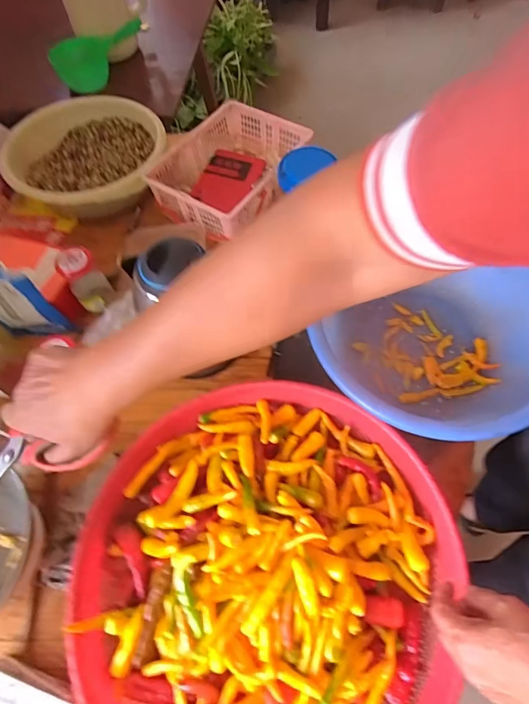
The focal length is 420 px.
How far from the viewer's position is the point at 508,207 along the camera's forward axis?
18.9 cm

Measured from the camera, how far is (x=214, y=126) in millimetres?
873

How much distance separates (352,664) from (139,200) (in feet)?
2.727

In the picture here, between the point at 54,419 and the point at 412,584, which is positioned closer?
the point at 54,419

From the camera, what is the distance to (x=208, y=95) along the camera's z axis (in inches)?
61.41

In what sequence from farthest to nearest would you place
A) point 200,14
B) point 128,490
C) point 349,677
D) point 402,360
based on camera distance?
point 200,14 → point 402,360 → point 128,490 → point 349,677

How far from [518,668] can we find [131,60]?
4.377ft

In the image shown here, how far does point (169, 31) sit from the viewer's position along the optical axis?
1050 millimetres

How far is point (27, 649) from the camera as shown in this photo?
547 millimetres

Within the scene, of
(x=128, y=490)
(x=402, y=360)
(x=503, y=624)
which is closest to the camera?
(x=503, y=624)

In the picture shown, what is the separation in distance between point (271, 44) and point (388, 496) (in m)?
2.046

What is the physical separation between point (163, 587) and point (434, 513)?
35.2 cm

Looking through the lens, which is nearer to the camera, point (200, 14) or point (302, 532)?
point (302, 532)

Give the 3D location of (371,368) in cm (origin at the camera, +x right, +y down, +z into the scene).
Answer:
(17.4, 2.5, 67.8)

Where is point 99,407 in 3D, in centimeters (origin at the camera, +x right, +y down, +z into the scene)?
(-12.9, 4.3, 34.3)

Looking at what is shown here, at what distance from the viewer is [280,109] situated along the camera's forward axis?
2.039m

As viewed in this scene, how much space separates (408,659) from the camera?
0.504 m

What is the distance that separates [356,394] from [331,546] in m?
0.184

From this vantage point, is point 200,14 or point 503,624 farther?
point 200,14

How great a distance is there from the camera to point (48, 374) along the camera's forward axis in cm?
37.1

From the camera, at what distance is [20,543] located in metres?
0.550

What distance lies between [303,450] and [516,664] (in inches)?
12.25

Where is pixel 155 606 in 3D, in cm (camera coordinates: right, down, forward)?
(-12.7, 30.1, 52.5)
